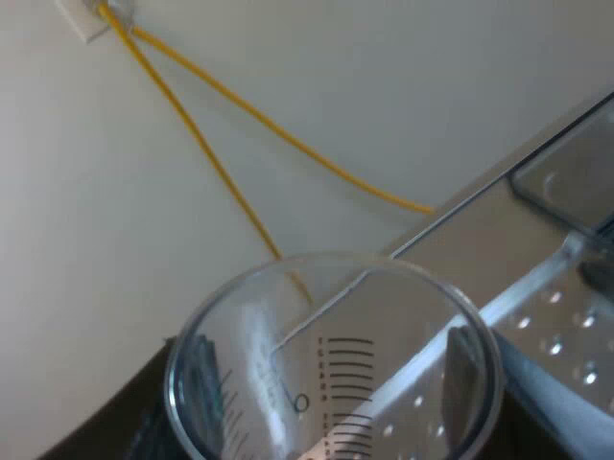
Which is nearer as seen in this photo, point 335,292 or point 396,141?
point 335,292

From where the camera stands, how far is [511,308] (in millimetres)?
264

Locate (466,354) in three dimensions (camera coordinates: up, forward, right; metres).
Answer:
(-0.019, 0.103, 0.027)

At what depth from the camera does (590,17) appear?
1.044 metres

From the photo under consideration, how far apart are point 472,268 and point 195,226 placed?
0.757 meters

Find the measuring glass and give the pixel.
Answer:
[330,261]

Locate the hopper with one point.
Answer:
(565,178)

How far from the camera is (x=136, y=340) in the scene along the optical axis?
3.417 feet

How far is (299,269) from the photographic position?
0.389ft

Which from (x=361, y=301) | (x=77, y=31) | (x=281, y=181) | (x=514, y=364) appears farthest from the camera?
(x=281, y=181)

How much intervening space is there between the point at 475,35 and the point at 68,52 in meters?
0.643

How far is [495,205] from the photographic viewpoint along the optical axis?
30.5 cm

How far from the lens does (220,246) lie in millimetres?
1021

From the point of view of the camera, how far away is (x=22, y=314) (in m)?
0.941

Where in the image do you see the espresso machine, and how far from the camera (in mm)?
[481,249], 288 mm

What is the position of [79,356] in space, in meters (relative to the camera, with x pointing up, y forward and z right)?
(-0.195, 1.012, -0.407)

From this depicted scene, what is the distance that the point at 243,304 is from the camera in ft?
0.375

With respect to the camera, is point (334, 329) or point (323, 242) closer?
point (334, 329)

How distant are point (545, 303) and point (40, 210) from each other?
80.5 cm

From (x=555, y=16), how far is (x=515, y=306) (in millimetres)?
928
